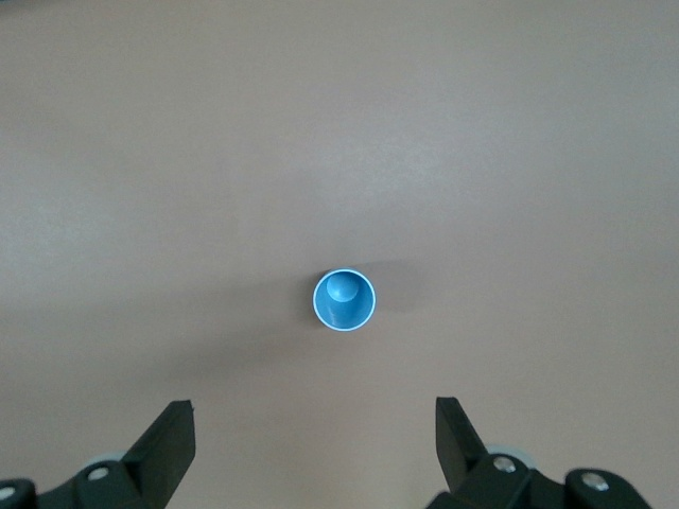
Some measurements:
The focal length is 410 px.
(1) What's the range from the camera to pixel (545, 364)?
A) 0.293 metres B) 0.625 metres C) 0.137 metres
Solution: B
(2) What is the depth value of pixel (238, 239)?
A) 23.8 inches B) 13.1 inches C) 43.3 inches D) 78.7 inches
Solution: A
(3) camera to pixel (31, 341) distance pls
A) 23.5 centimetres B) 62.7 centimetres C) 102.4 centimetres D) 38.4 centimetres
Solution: B
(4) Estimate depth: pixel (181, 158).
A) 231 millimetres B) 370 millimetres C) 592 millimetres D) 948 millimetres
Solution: C
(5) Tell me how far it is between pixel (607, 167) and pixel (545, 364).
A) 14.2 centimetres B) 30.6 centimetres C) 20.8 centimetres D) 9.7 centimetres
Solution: B
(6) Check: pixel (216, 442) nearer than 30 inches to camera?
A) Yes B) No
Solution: A
